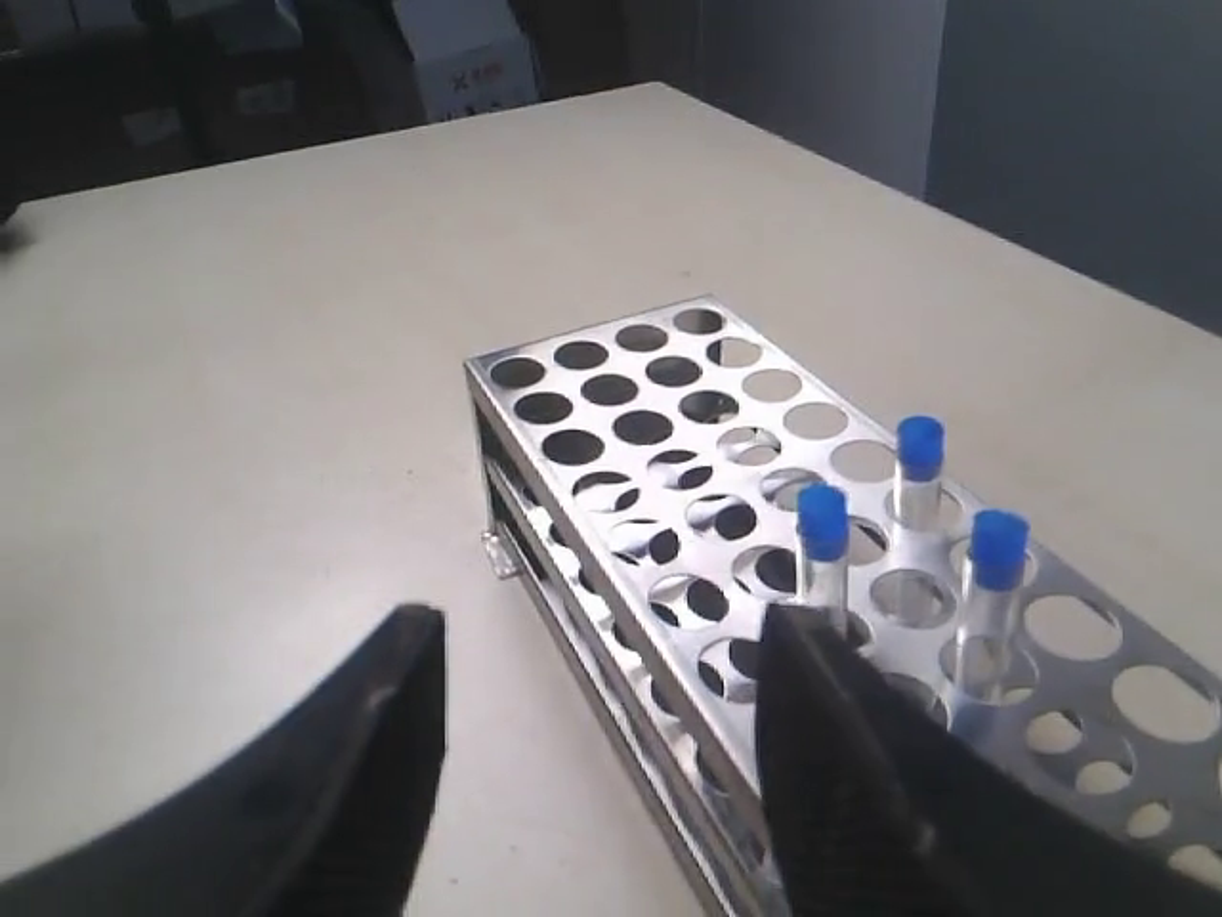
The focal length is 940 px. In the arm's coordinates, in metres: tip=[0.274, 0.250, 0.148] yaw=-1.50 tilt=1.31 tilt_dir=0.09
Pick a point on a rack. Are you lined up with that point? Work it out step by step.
Rack: pixel (611, 383)
Spot straight below the gripper: below the picture
Gap right in the picture ≈ -0.003 m
Gap up in the picture ≈ 0.210 m
Picture right, in the arm's axes = (cos(yaw), sin(yaw)) = (cos(-1.50), sin(-1.50)) = (0.071, -0.997)
Picture up, in the arm's axes = (-sin(yaw), cos(yaw)) = (0.997, 0.071)
Move = gap right * picture right + gap up * picture up = -0.003 * (0.071, -0.997) + 0.210 * (0.997, 0.071) = (0.209, 0.018) m
New position = tip + move = (0.274, 0.250) + (0.209, 0.018) = (0.483, 0.268) m
Distance to move = sqrt(0.209^2 + 0.018^2) = 0.210 m
Lined up (within 0.02 m)? 0.210 >= 0.02, so no
